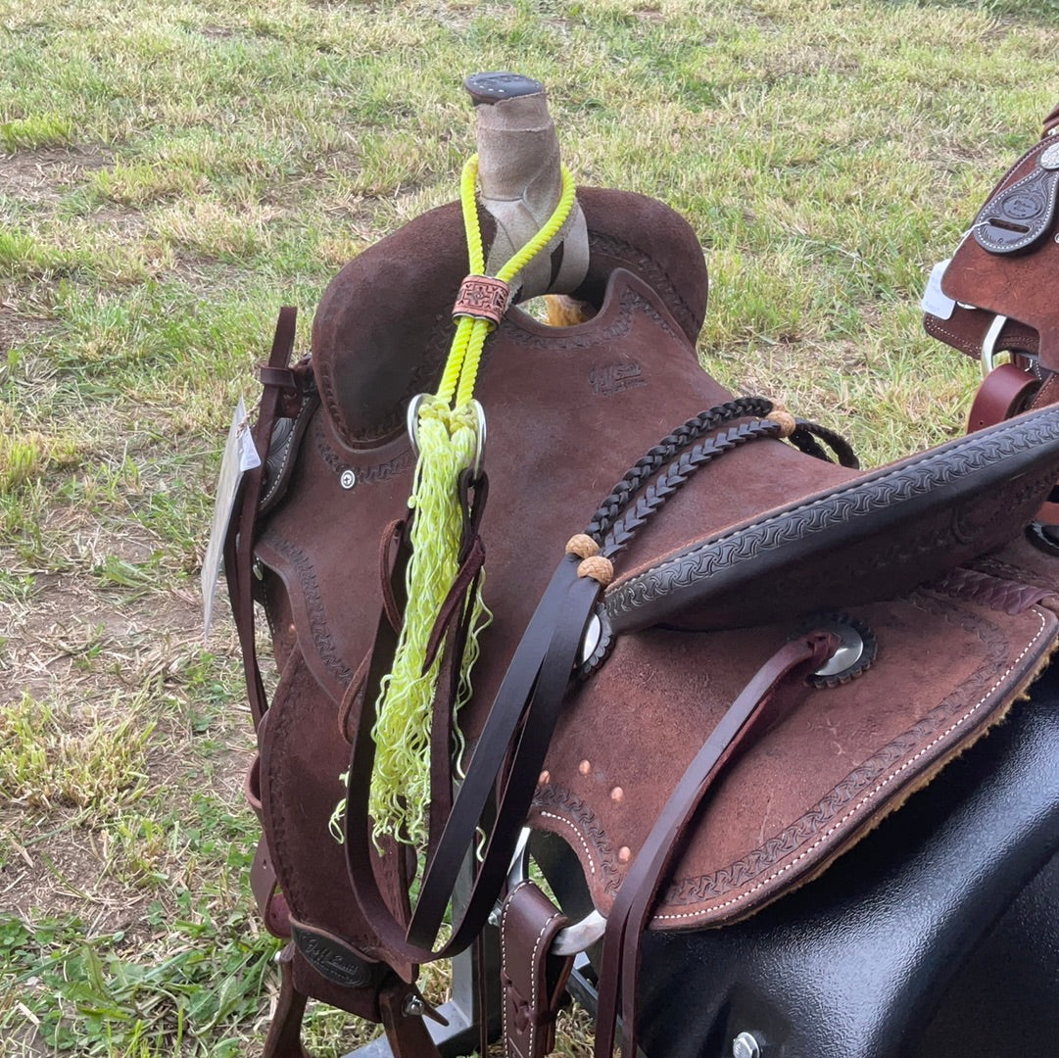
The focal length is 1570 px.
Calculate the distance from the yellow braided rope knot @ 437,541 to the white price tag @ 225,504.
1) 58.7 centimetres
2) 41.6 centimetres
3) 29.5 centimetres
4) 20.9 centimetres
3
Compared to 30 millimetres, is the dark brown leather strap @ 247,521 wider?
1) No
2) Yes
1
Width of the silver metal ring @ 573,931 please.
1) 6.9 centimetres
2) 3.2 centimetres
1
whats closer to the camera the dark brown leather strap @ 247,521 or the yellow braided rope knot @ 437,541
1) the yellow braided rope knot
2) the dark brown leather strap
1
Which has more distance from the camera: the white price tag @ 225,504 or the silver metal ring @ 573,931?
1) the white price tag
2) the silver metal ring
1
